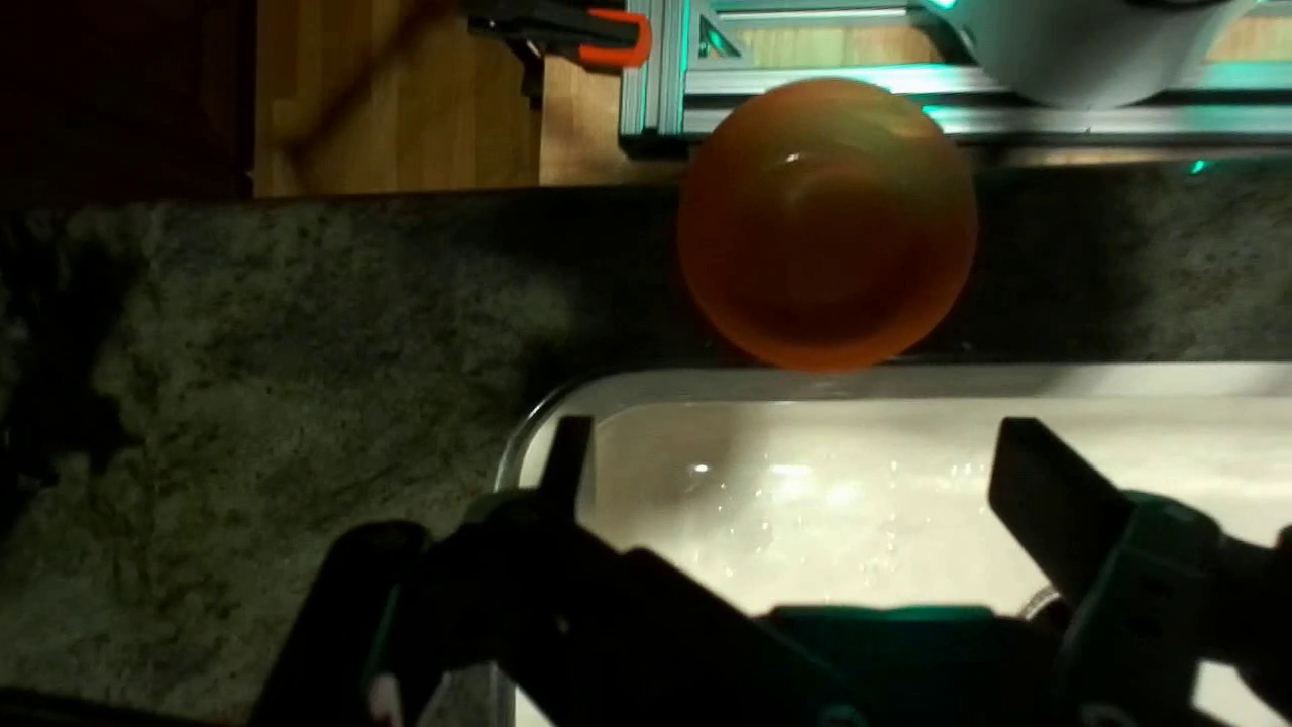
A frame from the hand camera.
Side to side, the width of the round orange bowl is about 11.9 cm.
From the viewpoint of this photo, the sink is 34.0 cm away.
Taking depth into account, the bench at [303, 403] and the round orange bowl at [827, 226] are 28.2 cm apart.
